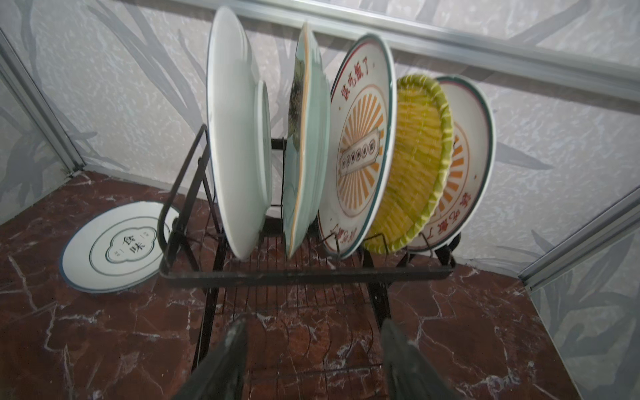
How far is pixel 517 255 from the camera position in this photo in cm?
53.8

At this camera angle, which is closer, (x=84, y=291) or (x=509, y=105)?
(x=509, y=105)

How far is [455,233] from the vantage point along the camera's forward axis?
0.644 ft

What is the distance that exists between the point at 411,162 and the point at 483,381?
0.403 metres

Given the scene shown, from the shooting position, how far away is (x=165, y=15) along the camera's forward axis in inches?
14.39

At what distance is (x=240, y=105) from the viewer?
0.480 feet

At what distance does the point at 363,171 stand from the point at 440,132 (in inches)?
2.71

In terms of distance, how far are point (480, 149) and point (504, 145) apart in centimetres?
29.1

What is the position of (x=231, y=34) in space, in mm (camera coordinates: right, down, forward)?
(-55, -105, 151)

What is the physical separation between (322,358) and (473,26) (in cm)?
50.8

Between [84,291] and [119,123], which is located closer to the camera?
[84,291]

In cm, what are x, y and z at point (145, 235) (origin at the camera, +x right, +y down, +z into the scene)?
(-35.0, 6.7, 47.1)

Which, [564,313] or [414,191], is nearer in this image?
[414,191]

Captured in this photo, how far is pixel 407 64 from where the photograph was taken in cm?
34.4

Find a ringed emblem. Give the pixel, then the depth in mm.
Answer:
[117,245], 447 mm

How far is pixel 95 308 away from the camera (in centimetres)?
37.3

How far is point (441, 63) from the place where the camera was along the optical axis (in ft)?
1.095

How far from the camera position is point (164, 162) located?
0.570 meters
